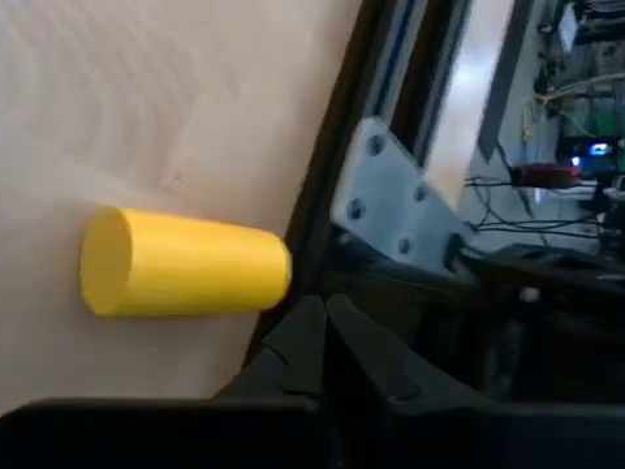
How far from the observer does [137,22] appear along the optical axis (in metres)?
0.13

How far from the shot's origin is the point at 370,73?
0.646ft

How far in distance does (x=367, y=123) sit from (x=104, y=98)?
10.8 centimetres

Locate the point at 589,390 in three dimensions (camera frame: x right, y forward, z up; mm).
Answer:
(60, 94, -34)

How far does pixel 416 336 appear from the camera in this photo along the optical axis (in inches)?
5.61

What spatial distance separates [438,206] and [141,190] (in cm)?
16.9

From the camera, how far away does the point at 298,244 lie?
182 millimetres

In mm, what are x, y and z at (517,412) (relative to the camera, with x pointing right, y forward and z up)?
(17, 35, -15)

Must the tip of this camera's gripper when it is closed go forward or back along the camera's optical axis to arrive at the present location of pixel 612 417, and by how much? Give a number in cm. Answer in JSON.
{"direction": "back", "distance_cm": 7.4}

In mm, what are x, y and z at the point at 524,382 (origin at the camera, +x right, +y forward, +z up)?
(54, 111, -38)

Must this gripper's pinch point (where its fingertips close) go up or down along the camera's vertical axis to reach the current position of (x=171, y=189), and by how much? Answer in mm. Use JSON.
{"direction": "up", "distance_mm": 35}

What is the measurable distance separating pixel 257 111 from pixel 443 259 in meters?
0.15

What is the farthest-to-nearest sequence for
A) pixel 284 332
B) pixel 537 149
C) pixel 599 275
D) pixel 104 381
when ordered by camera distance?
pixel 537 149 > pixel 104 381 > pixel 599 275 > pixel 284 332

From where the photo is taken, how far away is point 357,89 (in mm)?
197

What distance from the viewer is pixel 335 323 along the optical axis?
0.283 ft

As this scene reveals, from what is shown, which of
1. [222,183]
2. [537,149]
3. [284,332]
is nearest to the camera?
[284,332]

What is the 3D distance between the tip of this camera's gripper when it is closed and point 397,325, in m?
0.04

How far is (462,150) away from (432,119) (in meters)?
0.11

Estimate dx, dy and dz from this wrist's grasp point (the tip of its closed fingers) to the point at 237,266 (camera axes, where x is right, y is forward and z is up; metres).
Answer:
(-0.027, 0.020, 0.009)

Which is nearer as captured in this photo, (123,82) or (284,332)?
(284,332)

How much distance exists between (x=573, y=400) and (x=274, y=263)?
0.09m

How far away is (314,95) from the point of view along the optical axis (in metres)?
0.19

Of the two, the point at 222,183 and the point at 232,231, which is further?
the point at 222,183

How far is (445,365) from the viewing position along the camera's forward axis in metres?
0.14

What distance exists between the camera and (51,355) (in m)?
0.12

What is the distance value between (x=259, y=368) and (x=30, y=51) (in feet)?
0.34

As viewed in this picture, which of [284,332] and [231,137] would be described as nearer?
[284,332]
